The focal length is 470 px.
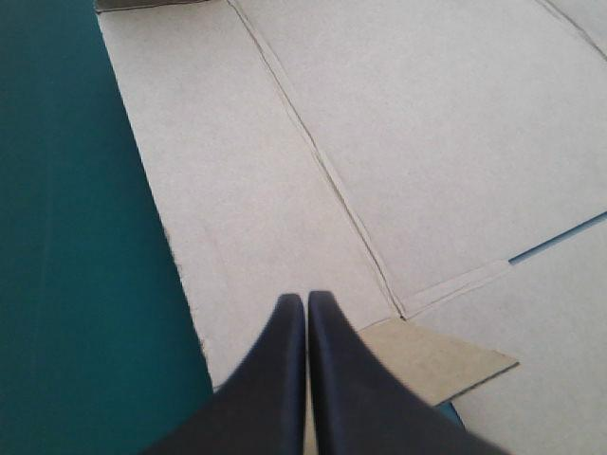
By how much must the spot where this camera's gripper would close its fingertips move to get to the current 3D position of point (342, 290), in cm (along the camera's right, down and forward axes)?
(2.1, 1.5, 13.0)

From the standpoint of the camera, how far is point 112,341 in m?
0.26

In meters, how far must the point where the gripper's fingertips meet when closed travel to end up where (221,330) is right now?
0.14

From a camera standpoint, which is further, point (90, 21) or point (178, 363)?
point (90, 21)

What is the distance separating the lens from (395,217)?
260 mm

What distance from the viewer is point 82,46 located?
13.57 inches

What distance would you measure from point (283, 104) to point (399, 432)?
25.4cm

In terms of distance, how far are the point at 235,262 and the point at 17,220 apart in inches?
5.75

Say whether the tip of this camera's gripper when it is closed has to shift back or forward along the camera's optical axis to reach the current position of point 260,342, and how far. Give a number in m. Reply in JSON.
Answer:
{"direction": "back", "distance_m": 0.029}

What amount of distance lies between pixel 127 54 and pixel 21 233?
0.14 meters

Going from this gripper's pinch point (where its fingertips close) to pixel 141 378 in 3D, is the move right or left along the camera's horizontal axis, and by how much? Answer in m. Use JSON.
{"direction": "left", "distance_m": 0.084}

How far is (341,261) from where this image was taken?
25.7 centimetres

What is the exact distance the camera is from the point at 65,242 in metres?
0.28

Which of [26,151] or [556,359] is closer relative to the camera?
[556,359]

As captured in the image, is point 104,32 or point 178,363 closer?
point 178,363

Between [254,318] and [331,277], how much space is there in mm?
46

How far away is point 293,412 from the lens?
68mm

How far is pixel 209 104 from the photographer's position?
30.5 centimetres

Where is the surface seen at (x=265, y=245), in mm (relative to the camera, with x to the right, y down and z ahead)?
(-20, 24, 264)

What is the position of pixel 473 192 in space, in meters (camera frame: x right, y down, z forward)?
(0.097, -0.006, 0.264)

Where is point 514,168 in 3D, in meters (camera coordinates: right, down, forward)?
(0.123, -0.020, 0.270)

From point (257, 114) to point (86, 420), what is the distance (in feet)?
0.64

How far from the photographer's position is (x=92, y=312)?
0.871ft

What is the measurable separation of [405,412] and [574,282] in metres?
0.21

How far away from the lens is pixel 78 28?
1.159 feet
